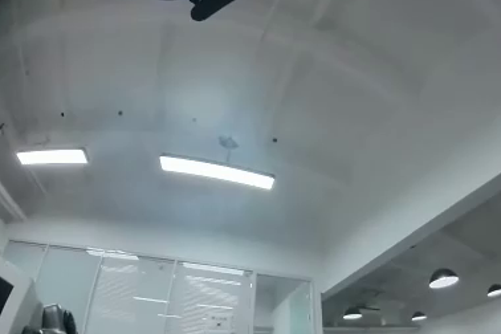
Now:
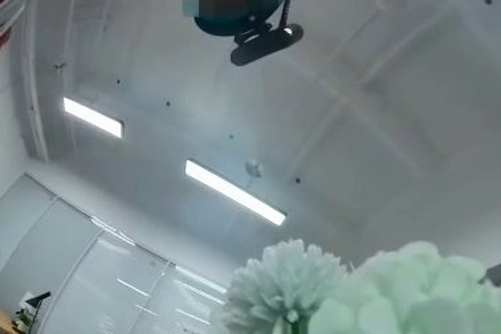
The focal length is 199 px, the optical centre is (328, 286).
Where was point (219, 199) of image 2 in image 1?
[203, 184]
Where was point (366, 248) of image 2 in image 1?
[357, 192]
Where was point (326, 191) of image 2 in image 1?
[307, 142]
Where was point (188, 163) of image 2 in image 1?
[162, 159]
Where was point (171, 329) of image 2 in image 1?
[199, 323]
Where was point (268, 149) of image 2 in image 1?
[235, 118]
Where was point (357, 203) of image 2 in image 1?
[342, 146]
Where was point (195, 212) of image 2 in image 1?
[184, 206]
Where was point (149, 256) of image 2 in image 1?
[155, 262]
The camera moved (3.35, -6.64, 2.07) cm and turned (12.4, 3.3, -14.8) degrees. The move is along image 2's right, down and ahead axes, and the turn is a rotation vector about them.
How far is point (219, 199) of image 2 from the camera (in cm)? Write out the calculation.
In image 1: (203, 184)
Lens distortion: too large to triangulate
Depth by eye ≈ 280.6 cm
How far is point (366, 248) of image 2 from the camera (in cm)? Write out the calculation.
In image 1: (357, 192)
Lens distortion: too large to triangulate
Depth by eye ≈ 283.9 cm
